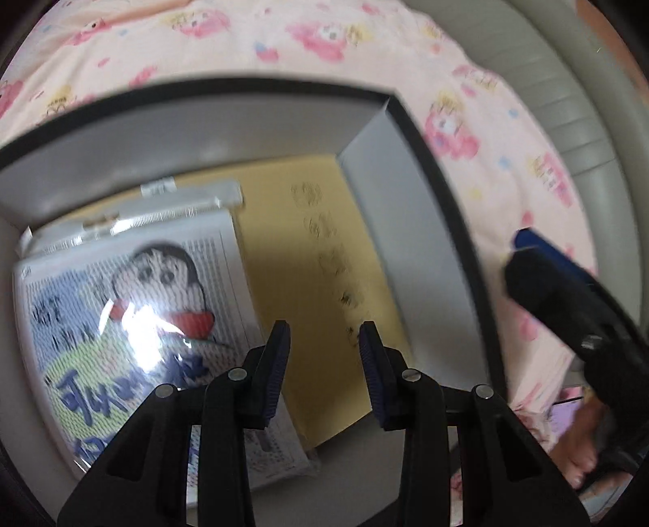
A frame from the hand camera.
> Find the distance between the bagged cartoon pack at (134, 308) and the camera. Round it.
About 10cm.
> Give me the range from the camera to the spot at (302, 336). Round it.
About 16cm.
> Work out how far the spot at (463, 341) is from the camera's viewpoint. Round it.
About 15cm.
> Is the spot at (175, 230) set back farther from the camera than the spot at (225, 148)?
Nope.
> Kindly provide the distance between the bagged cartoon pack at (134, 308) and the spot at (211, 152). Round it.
About 10cm.
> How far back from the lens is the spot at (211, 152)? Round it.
About 14cm.
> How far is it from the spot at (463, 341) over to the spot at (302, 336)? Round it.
About 11cm.
